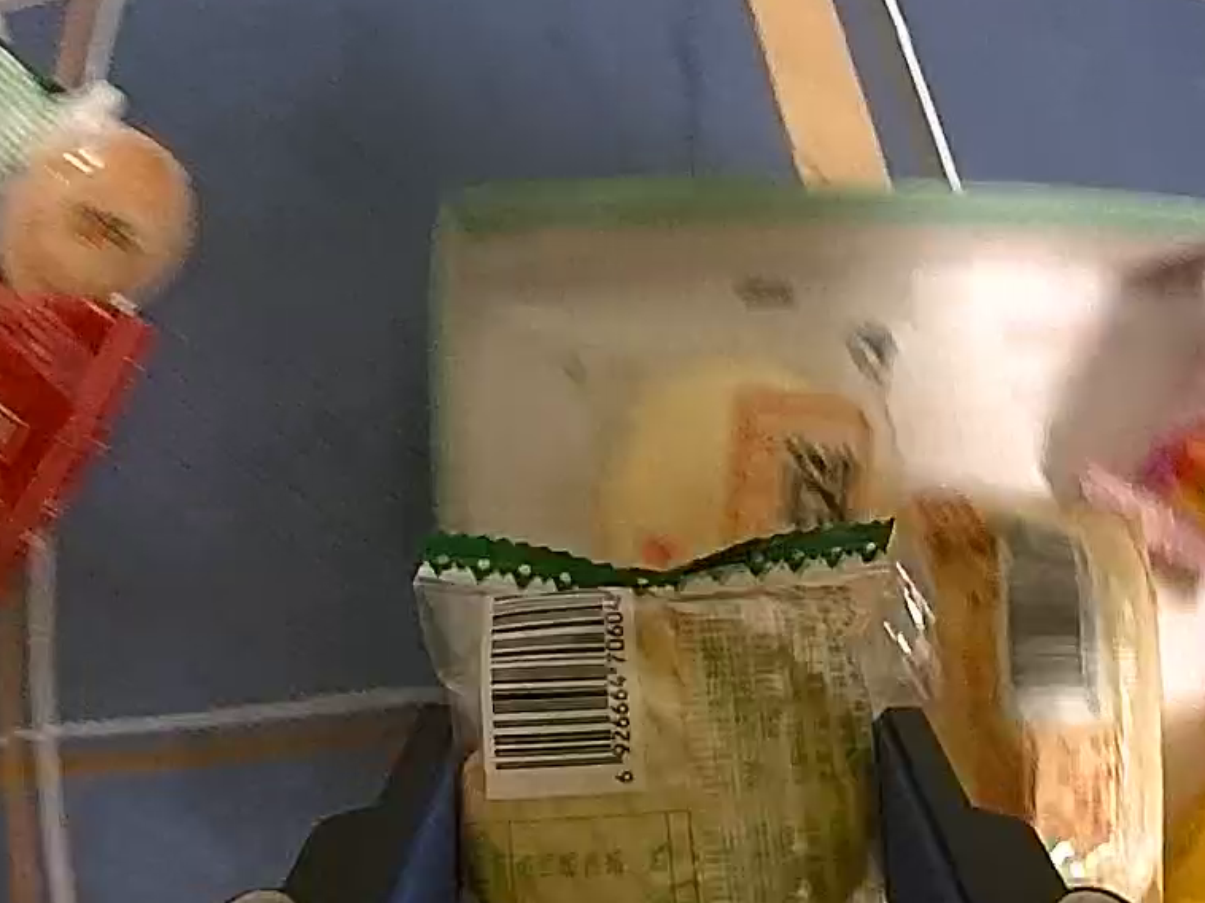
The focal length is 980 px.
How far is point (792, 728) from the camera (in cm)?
10.6
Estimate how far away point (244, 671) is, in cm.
18.3
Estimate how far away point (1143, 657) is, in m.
0.167
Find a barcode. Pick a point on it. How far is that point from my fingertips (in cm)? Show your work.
Where the fingertips would meet: at (660, 735), depth ≈ 13.1 cm
Barcode: at (557, 692), depth ≈ 10.6 cm
Ahead = object depth − fingertip depth = 10.6 − 13.1 = -2.5 cm
Right of the fingertips ≈ -1.1 cm
Down from the fingertips ≈ -1.2 cm
Straight-line distance = √(ahead² + right² + down²) = √((-2.5)² + (-1.1)² + (-1.2)²) = 3.0 cm
